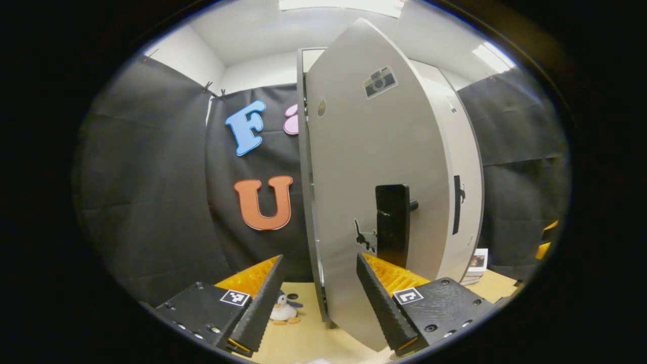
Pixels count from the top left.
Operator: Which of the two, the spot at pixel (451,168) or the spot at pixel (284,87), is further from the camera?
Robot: The spot at pixel (284,87).
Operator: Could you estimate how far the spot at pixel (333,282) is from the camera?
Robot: Approx. 0.291 metres.
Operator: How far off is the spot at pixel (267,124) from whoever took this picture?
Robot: Approx. 0.844 metres.
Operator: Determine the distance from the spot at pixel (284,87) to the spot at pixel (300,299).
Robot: Approx. 1.399 metres.
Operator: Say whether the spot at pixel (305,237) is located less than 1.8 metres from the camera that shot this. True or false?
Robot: True.
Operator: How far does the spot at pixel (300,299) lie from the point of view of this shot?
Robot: Approx. 0.629 metres.
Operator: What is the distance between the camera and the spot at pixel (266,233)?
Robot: Approx. 0.863 metres.
